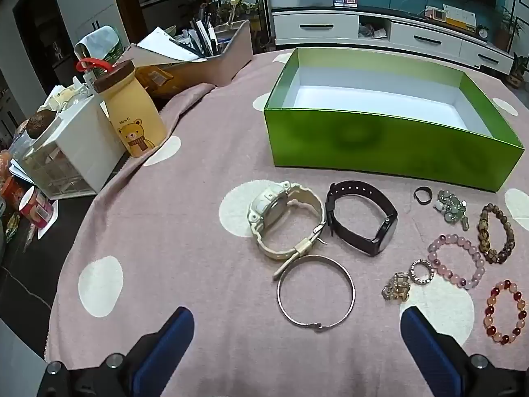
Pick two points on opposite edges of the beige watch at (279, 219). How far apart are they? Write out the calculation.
Actual size ≈ 5.8 cm
Endpoints: (258, 195), (308, 251)
Size in the image = √((308 - 258)² + (251 - 195)²) = 75 px
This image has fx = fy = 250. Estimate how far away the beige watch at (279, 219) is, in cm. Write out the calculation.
Distance from the camera = focal length · actual size / size in the image = 250 · 5.8 / 75 = 19.3 cm
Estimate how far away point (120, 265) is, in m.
0.214
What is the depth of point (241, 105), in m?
0.345
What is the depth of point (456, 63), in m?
1.336
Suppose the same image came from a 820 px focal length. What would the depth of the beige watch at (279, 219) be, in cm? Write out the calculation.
Distance from the camera = focal length · actual size / size in the image = 820 · 5.8 / 75 = 63.4 cm
